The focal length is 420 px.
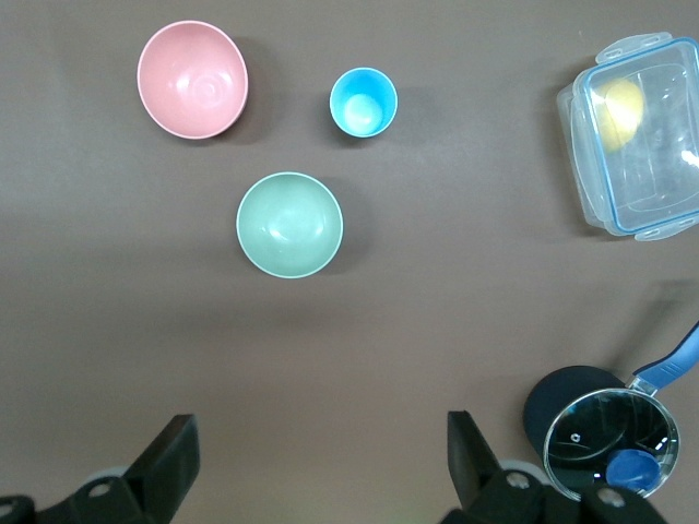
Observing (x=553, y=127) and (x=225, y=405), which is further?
(x=225, y=405)

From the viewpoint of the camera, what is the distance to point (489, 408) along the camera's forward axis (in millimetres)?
628

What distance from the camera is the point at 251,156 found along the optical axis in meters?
0.57

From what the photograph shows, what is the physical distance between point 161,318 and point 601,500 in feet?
2.04

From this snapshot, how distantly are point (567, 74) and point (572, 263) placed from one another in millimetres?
251

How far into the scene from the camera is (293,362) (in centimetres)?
62.3

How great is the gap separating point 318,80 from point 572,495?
0.64 metres

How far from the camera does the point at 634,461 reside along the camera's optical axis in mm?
519

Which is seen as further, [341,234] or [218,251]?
[218,251]

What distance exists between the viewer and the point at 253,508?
665 mm

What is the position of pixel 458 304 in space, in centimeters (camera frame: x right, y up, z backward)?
(15.1, -5.7, -60.1)

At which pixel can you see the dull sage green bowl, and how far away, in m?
[288, 226], 0.576 m

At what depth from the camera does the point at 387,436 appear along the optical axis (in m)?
0.64

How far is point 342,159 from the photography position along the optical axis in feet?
1.88

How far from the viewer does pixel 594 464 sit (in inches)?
22.06

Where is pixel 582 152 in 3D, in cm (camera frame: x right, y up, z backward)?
(28.8, 13.9, -52.4)

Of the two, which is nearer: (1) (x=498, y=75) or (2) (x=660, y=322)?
(1) (x=498, y=75)

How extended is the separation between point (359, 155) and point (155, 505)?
0.51 meters
